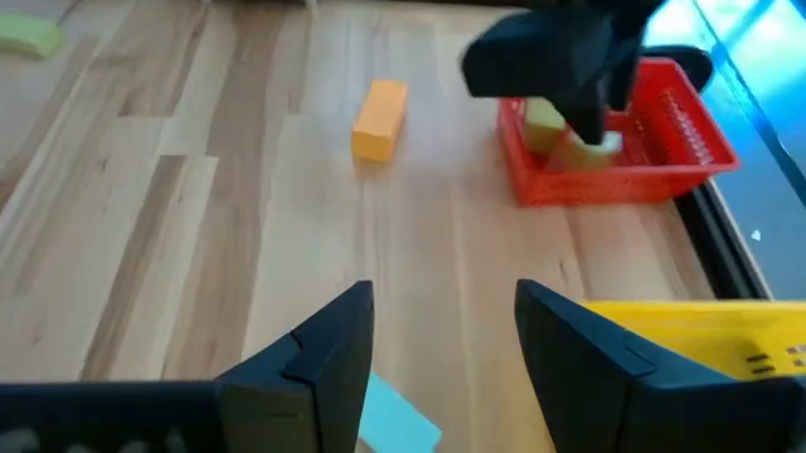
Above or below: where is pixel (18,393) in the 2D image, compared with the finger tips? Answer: below
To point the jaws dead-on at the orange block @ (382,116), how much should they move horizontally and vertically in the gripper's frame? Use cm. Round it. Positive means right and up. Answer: [-3, 3]
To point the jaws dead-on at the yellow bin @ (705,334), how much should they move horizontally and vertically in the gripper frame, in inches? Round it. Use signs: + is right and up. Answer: [7, -4]
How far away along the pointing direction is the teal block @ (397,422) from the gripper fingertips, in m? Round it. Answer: 0.07
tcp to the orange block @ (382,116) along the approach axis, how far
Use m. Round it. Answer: 0.22
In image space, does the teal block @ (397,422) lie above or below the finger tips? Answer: below
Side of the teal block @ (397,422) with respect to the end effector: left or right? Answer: left
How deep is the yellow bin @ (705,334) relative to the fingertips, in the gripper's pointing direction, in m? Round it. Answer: 0.12
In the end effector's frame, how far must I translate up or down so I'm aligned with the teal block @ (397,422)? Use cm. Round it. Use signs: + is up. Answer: -12
